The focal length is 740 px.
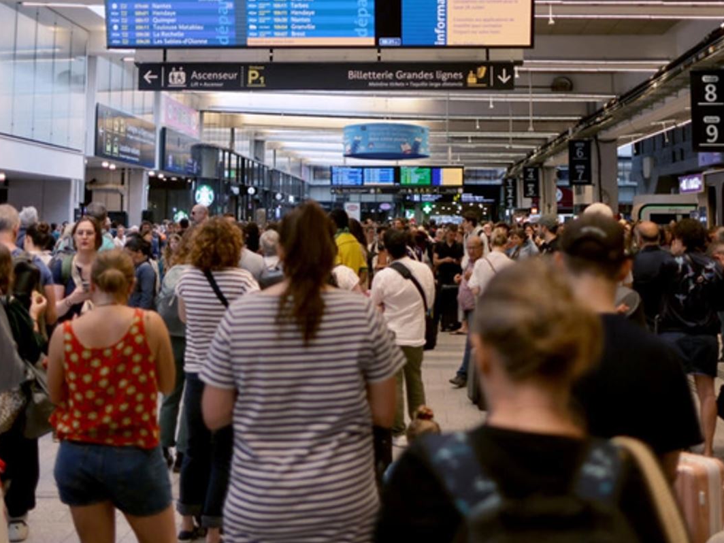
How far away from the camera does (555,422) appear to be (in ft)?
3.69

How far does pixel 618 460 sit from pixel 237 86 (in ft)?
27.0

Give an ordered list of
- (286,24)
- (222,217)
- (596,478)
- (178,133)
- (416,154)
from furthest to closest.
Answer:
1. (178,133)
2. (416,154)
3. (286,24)
4. (222,217)
5. (596,478)

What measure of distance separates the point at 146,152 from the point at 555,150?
12883 mm

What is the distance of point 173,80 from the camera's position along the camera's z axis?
879 centimetres

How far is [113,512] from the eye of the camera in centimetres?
275

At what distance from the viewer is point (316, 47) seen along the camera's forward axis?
812 centimetres

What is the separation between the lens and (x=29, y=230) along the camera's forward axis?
5.52 meters

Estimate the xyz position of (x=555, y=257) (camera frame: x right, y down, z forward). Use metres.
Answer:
(0.61, -0.04, 2.32)

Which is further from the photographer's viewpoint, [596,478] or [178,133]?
[178,133]

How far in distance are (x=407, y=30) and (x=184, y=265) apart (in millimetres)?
4493

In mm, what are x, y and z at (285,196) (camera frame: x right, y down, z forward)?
(-3765, -3668, 36427)

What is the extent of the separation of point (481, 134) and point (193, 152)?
939 centimetres

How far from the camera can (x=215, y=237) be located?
142 inches

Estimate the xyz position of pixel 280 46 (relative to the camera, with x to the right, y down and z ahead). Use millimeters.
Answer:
(-895, -2478, 8153)

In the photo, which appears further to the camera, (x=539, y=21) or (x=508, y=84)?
(x=539, y=21)

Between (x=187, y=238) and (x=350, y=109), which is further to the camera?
(x=350, y=109)

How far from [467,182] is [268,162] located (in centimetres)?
1573

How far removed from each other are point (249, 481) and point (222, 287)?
181 centimetres

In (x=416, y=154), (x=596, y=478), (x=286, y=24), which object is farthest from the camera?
(x=416, y=154)

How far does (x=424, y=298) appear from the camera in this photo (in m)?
5.53

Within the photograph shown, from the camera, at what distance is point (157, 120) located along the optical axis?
2079 cm

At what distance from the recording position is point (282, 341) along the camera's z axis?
193 cm
